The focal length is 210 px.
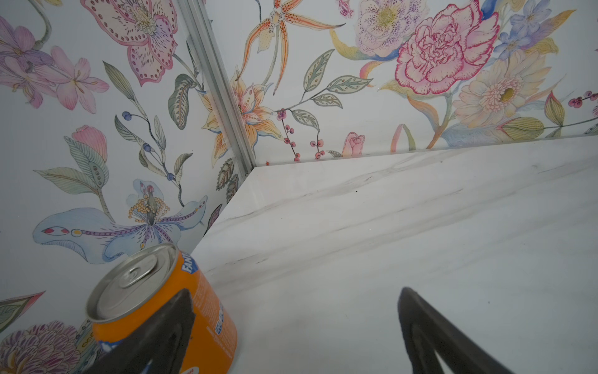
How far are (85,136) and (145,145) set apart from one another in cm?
7.4

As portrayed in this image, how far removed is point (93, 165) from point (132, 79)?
13.4 centimetres

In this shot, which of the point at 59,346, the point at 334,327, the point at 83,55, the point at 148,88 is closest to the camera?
the point at 334,327

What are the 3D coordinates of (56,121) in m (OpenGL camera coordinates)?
(-0.269, 0.063, -0.235)

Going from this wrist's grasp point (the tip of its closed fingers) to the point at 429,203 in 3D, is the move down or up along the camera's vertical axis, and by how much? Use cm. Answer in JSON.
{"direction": "up", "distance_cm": 2.2}

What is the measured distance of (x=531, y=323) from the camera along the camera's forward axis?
168 millimetres

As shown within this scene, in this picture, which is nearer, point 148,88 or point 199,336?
point 199,336

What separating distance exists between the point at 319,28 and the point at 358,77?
114mm

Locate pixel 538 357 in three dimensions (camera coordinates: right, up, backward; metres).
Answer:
(0.176, -0.120, -0.153)

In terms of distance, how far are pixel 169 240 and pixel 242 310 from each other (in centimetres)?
20.3

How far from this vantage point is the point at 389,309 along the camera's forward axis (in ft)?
0.654

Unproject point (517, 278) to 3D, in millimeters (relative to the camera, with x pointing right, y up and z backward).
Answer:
(209, -85, -197)

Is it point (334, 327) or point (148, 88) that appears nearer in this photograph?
point (334, 327)

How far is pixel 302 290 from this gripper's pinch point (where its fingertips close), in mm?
155

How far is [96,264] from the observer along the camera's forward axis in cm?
26.2

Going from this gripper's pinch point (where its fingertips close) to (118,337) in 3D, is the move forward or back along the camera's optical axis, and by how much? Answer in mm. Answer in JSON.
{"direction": "forward", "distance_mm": 28}

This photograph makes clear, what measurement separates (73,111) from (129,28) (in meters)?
0.152

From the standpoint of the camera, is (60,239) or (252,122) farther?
(252,122)

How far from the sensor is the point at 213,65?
1.472ft

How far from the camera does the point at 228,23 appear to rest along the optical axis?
0.427m

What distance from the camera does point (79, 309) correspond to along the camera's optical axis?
0.244 metres

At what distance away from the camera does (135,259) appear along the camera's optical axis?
154 mm

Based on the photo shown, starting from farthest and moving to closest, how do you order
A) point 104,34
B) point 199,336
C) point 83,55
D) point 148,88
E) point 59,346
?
point 148,88
point 104,34
point 83,55
point 59,346
point 199,336

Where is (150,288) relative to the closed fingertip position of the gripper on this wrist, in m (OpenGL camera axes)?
(-0.090, -0.012, -0.037)

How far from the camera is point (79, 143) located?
0.253 meters

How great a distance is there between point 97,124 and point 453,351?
387mm

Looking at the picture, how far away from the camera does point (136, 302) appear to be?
12.6 centimetres
